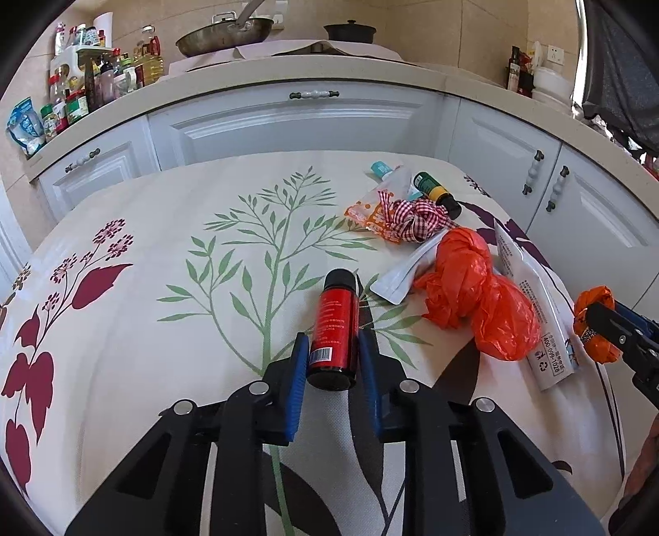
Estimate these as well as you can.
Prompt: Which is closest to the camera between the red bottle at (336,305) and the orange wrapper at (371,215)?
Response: the red bottle

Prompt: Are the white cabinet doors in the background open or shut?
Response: They are shut.

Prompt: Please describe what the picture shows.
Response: A gripper with blue-lined jaws is positioned around a small red and black bottle on a floral tablecloth, with assorted packaging nearby and a kitchen counter with white cabinets behind.

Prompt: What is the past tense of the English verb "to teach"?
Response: The past tense of "to teach" is "taught".

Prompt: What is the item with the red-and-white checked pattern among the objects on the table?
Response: It is a bunched-up piece of checked fabric or ribbon.

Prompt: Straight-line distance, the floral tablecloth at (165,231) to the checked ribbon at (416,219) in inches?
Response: 9.4 in

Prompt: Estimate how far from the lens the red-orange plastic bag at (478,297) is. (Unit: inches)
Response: 4.8 in

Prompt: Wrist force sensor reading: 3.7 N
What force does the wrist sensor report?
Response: The wrist sensor reports a force of 3.7 N.

